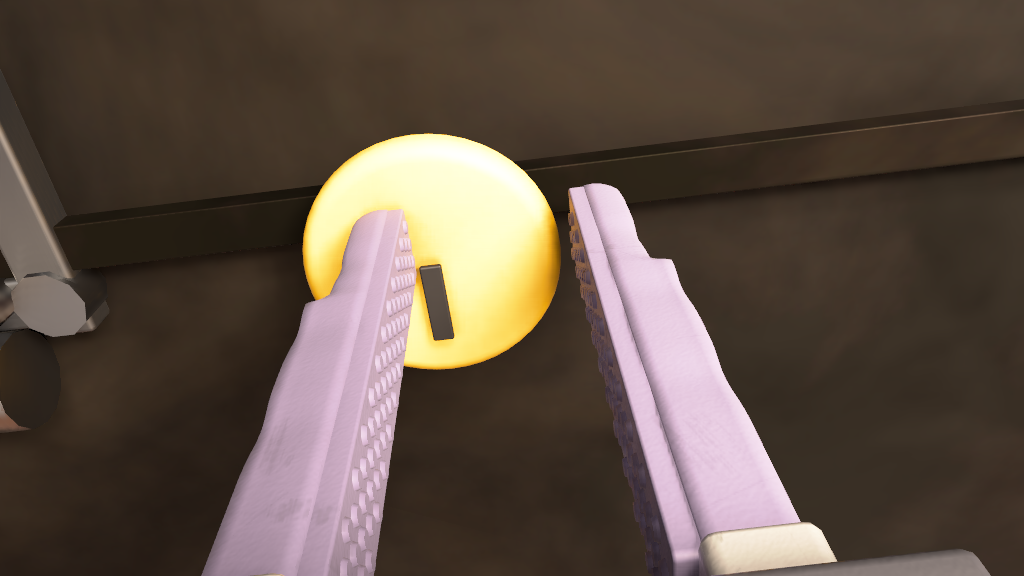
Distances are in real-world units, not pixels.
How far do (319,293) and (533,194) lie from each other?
5.5cm

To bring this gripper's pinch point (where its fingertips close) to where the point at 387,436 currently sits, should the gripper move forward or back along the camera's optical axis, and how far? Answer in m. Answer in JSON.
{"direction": "back", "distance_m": 0.053}

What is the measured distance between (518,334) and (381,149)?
5.5cm

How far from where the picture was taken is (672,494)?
84 mm

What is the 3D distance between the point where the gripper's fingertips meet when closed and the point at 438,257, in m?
0.01

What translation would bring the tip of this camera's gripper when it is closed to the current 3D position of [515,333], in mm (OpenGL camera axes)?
(6, -24, -14)

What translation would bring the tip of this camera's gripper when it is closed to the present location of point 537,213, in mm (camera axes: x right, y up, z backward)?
(10, 4, 1)

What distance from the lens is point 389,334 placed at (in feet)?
0.42

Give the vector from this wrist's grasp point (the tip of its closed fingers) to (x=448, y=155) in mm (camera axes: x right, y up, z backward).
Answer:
(-9, 16, 9)

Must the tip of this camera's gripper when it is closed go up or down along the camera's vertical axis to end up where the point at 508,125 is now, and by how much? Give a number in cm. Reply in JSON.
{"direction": "up", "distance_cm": 2.6}

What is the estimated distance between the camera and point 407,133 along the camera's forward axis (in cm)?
17.9

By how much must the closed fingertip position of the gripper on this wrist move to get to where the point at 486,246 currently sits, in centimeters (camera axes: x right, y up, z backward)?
(-0.1, -0.3, -0.2)

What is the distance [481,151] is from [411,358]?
2.17 inches

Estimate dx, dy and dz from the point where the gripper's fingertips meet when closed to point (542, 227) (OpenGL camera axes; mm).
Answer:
(12, 1, 0)

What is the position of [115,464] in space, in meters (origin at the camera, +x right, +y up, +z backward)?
(-0.120, -0.053, -0.227)

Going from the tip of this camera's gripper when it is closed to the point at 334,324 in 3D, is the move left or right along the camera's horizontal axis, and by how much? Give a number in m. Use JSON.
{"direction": "left", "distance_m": 0.024}

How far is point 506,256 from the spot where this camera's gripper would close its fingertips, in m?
0.007

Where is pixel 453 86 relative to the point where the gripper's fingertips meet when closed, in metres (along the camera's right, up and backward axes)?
(-0.009, 0.034, -0.006)

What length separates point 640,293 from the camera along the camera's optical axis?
4.72 inches

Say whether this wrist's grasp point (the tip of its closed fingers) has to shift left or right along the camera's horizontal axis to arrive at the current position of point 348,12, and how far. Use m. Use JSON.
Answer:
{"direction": "left", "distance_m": 0.031}
